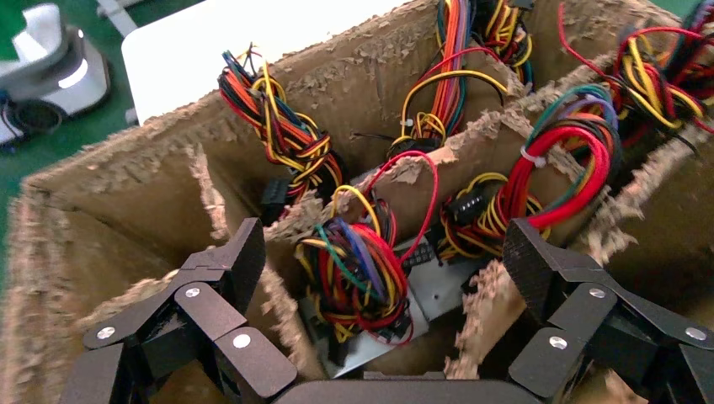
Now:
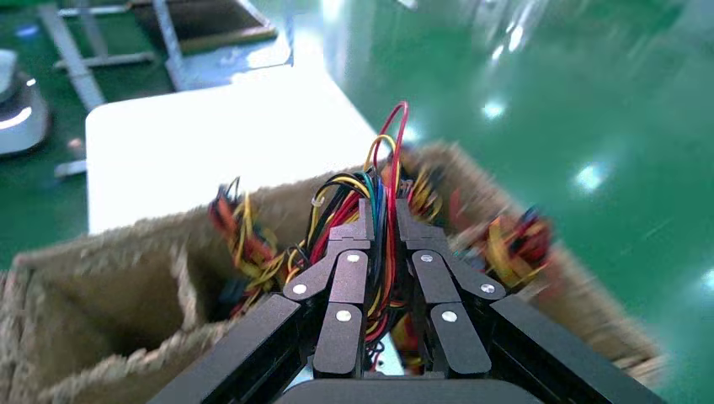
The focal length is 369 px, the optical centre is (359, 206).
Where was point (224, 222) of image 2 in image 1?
[241, 101]
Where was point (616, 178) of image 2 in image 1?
out of view
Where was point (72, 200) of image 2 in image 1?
hidden
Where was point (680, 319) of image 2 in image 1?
out of view
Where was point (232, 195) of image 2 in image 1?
[249, 68]
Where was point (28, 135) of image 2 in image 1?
[93, 88]
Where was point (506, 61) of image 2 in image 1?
out of view
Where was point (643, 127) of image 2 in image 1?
out of view
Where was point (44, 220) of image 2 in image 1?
hidden
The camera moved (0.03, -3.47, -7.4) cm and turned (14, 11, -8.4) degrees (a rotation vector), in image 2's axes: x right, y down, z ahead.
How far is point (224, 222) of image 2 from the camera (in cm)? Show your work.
In image 1: (241, 101)
Lens distortion: small
With the camera's turn undone = (241, 101) rotated by (-14, -11, 8.4) degrees = (176, 168)
Shift in y = 168 - 222 = -54 px
Pixels from centre = 168 - 206 = -38 px
Depth = (focal length · move down - pixels from centre · move ahead) / shift = (369 · (-3.47) - (-38) · (-7.4)) / (-54) = (-1280.43 - 281.2) / (-54) = -1561.63 / (-54) = 28.9 cm
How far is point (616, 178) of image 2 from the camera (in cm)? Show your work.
In image 1: out of view, so can't triangulate
Estimated depth ≈ 153.4 cm
